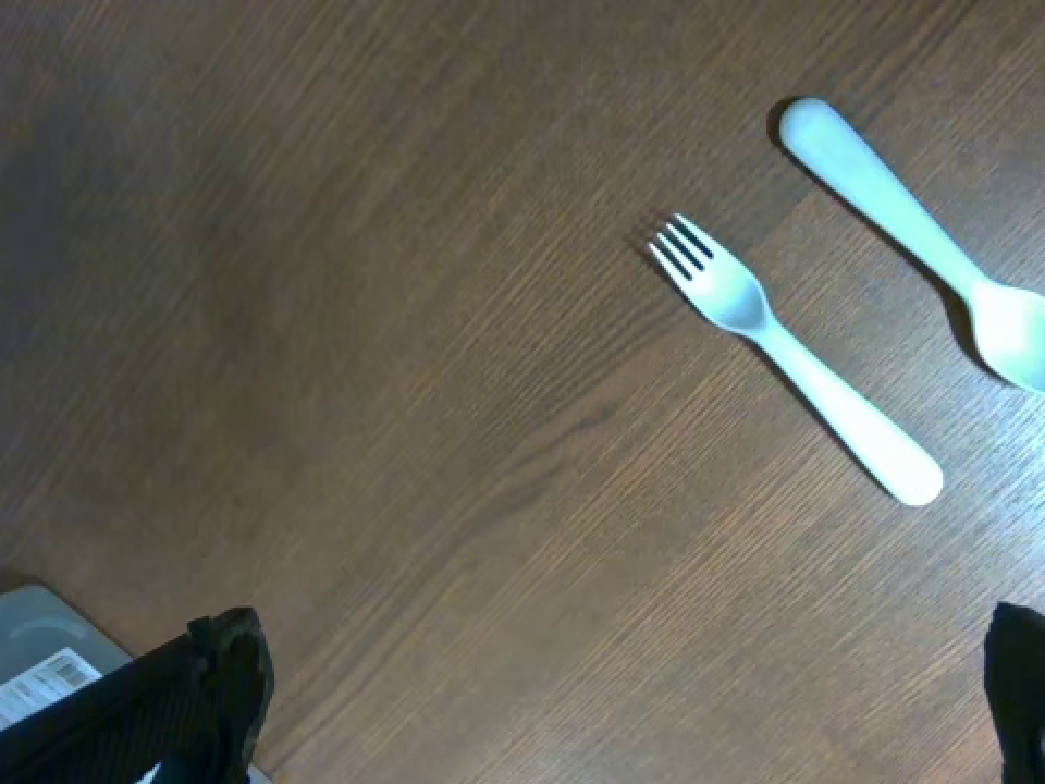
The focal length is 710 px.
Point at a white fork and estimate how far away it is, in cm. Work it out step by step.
Pixel: (710, 275)
Edges: (663, 229), (931, 497)
Size in pixels = √((931 - 663)² + (497 - 229)²) = 379 px
Real size ≈ 15.9 cm
Distance = focal length · real size / size in pixels = 710 · 15.9 / 379 = 29.8 cm
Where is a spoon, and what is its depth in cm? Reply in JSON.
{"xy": [1030, 347], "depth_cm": 28.4}
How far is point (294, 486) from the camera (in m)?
0.326
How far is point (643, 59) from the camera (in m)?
0.286
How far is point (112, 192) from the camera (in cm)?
31.2
